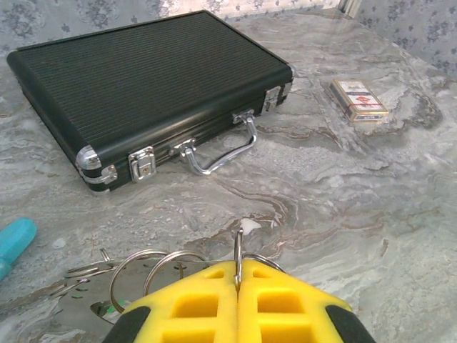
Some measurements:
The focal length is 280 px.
the black case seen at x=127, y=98 L/R of the fingertips ... Left
Wrist image vertical direction from the gripper's centerline for the black case ... Up
gap fingertips the teal pen ... 227 mm
the metal handle seen at x=186, y=148 horizontal side vs hand ... Left
